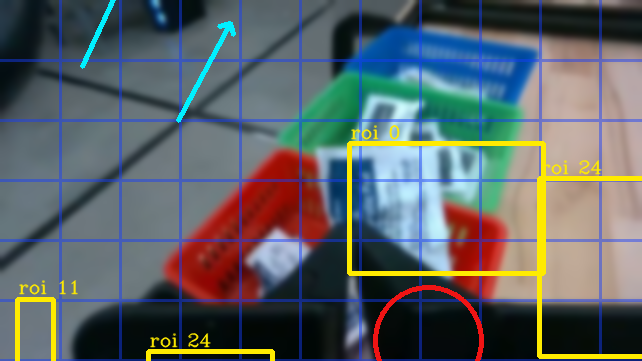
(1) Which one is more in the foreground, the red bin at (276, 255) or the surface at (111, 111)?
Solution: red bin at (276, 255)
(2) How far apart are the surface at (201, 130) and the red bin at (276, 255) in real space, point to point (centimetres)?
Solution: 183.9
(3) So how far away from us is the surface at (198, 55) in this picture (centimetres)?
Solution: 265.3
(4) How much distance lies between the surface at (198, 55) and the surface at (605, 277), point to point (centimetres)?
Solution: 294.6
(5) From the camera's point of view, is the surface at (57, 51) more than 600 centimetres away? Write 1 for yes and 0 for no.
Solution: 0
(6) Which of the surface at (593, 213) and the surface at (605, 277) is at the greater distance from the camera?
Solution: surface at (593, 213)
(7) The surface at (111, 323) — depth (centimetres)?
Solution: 3.5
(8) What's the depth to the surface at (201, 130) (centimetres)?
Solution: 189.2
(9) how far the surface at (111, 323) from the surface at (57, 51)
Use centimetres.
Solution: 402.0
